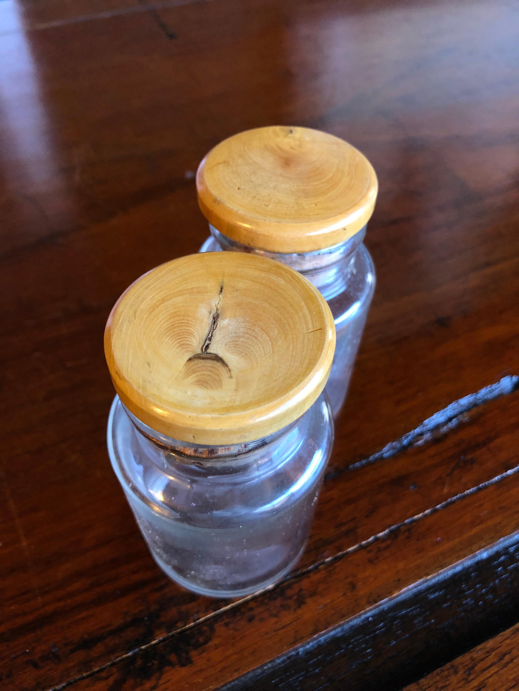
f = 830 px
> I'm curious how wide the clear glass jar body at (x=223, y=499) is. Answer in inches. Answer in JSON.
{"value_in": 2.1}
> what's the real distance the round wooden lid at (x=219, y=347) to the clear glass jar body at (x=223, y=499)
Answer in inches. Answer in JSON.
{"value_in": 2.3}
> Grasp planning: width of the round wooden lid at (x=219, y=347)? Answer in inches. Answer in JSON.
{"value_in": 2.1}
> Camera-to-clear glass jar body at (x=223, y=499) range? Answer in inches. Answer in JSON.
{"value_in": 9.1}
